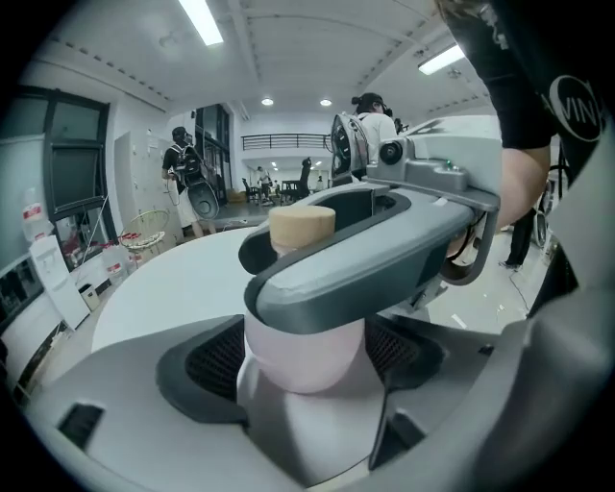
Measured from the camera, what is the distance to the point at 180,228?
82.22 inches
